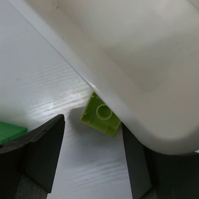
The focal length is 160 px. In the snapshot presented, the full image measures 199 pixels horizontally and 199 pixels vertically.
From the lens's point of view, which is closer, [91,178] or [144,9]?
[144,9]

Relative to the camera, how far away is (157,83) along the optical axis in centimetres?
13.8

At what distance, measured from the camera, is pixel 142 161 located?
77 mm

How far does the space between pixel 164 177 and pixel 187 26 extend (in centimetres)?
12.3

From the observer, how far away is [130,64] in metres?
0.141

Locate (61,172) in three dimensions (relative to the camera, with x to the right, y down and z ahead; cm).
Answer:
(-3.9, 7.4, 16.5)

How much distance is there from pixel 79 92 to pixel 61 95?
1.9 centimetres

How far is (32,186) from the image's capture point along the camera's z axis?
0.080m

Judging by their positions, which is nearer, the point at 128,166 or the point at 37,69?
the point at 128,166

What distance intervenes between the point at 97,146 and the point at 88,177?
0.111ft

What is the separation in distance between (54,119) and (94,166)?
2.54 inches

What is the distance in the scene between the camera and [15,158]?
0.063 meters

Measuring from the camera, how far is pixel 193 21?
0.423 feet

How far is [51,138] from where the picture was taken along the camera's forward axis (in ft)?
0.361

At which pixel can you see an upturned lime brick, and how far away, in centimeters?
[101, 115], 14.5 centimeters

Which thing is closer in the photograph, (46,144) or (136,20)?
(46,144)

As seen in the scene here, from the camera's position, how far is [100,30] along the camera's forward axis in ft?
0.468

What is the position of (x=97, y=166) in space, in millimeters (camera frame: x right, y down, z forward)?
(-1, 65, 158)
